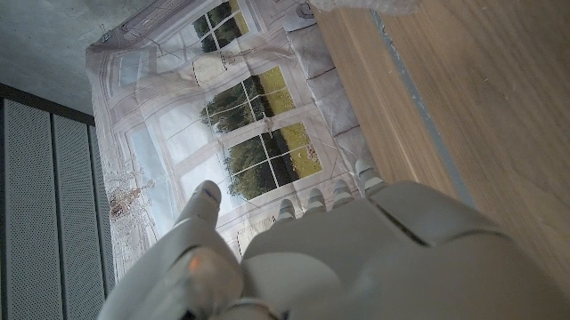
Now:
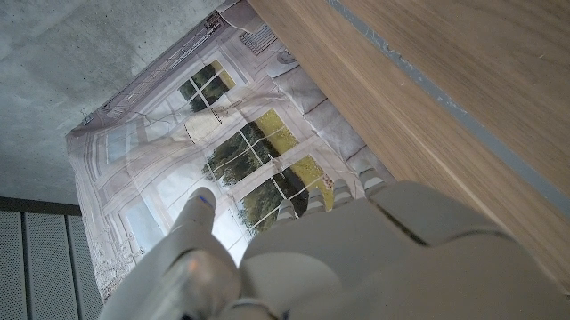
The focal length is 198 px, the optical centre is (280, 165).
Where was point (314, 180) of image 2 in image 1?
[299, 146]
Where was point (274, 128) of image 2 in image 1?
[275, 87]
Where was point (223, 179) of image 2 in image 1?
[217, 125]
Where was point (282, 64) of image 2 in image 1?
[300, 18]
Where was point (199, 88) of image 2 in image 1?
[212, 27]
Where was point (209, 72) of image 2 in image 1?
[225, 11]
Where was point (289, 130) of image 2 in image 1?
[289, 92]
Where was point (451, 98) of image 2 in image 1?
[422, 99]
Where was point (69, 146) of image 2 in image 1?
[88, 61]
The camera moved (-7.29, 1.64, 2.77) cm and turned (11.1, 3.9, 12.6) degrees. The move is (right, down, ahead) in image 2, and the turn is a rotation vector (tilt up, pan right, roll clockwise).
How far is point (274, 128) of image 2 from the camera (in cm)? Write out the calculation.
Same point in image 1: (275, 87)
Lens distortion: small, but non-square pixels can throw off triangulation
Estimated depth ≈ 60.7 cm
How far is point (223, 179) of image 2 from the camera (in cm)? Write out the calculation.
Same point in image 1: (217, 125)
Lens distortion: small
With the camera's turn undone = (217, 125) rotated by (-11.1, -3.9, -12.6) degrees = (200, 179)
Disparity in x = 200 − 223 = -23 px
Pixels from centre = 200 − 280 = -80 px
Depth = (focal length × move right − pixels from centre × move ahead) / disparity = (198 × (-7.29) − (-80) × 2.77) / (-23) = (-1443.42 − (-221.6)) / (-23) = -1221.82 / (-23) = 53.1 cm
